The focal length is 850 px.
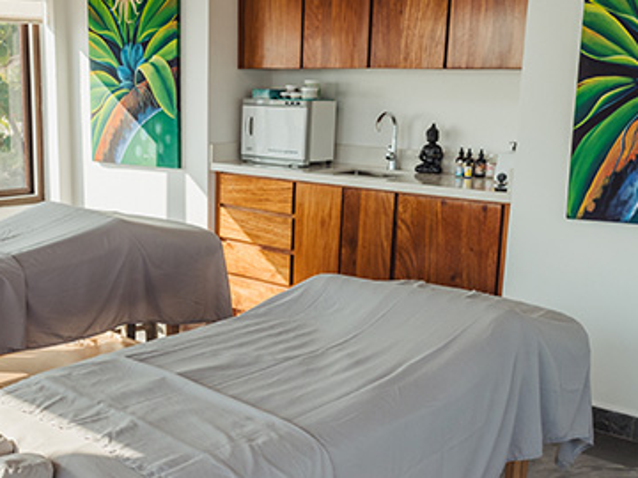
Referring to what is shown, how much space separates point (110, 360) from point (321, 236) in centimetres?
228

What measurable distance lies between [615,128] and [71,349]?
8.64 ft

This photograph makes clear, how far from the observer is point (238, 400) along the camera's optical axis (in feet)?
6.53

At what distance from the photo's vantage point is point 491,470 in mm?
2320

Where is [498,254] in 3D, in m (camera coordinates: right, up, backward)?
(0.77, -0.07, -3.81)

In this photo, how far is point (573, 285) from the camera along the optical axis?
11.8 ft

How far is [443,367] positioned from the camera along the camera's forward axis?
2.22 metres

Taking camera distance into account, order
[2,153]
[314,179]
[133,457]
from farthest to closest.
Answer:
[2,153]
[314,179]
[133,457]

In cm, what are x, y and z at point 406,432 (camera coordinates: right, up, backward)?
(20, -45, -200)

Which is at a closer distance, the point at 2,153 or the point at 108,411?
the point at 108,411

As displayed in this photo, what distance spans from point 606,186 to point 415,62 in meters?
1.20

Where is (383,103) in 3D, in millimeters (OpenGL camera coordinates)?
(341, 734, -4711)

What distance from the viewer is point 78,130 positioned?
218 inches

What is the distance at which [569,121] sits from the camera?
3544 millimetres

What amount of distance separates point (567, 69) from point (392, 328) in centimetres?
160

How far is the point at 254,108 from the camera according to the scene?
15.8ft

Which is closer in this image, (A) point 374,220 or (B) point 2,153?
(A) point 374,220

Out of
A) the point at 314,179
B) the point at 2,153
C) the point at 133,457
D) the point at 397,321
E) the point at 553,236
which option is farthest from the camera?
the point at 2,153

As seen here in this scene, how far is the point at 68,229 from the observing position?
360 centimetres

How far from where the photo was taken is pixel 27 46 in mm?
5408

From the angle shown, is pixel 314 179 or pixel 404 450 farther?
pixel 314 179

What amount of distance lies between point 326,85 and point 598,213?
6.32 ft

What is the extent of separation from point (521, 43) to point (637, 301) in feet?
4.07
